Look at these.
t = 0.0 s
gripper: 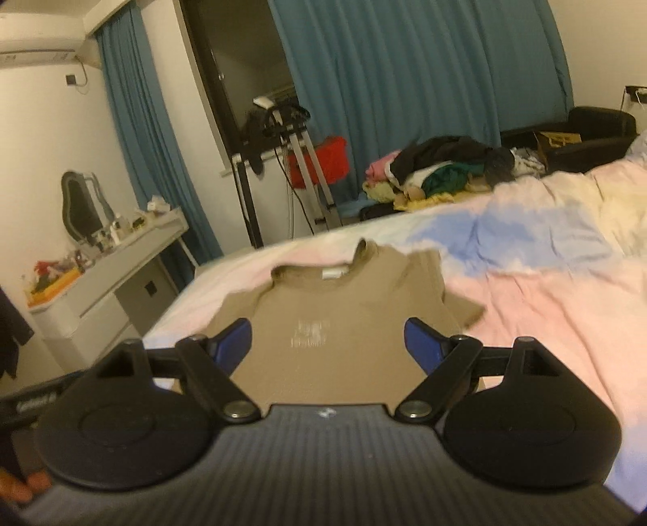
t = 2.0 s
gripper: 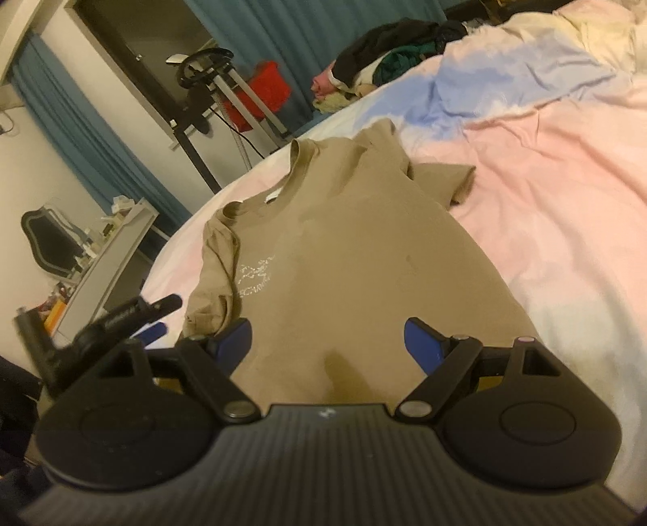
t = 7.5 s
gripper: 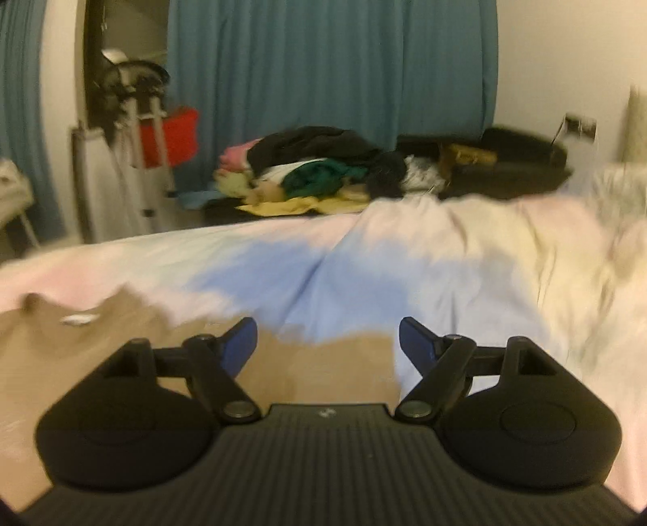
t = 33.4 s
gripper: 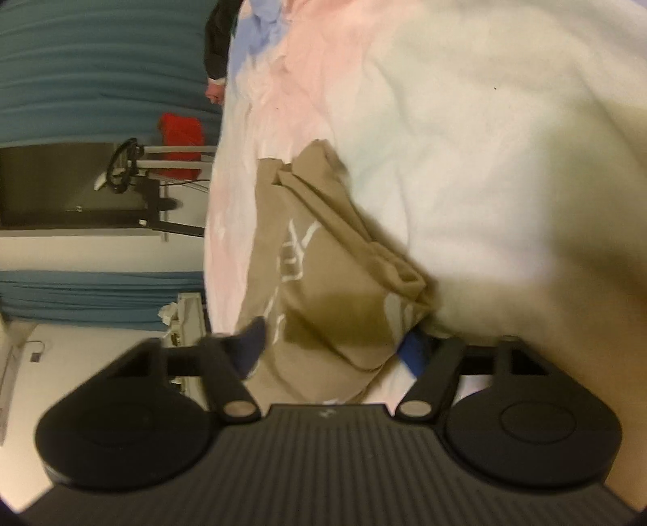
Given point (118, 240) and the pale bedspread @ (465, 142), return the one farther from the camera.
point (118, 240)
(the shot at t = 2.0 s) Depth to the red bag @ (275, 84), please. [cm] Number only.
109.3
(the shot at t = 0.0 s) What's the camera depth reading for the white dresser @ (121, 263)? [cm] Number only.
136.8
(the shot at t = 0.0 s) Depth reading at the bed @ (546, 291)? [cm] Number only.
37.6
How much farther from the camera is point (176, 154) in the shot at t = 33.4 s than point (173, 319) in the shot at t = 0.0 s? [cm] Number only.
51.4
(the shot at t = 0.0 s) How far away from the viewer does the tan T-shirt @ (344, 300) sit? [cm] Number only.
51.9
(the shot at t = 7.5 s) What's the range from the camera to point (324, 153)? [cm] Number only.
104.9
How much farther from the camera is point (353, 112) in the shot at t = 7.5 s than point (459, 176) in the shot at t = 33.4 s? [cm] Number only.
119.1
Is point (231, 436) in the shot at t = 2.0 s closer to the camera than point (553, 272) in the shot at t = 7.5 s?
yes
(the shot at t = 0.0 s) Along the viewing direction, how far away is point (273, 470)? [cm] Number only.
4.3
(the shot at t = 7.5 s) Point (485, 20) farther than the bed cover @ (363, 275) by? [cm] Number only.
80.1
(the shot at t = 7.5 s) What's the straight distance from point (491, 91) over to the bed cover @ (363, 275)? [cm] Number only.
168.5
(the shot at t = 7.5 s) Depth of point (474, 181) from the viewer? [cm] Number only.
83.9
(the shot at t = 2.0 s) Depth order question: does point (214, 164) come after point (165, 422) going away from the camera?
yes
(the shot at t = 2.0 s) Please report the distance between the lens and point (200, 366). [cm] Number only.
7.3
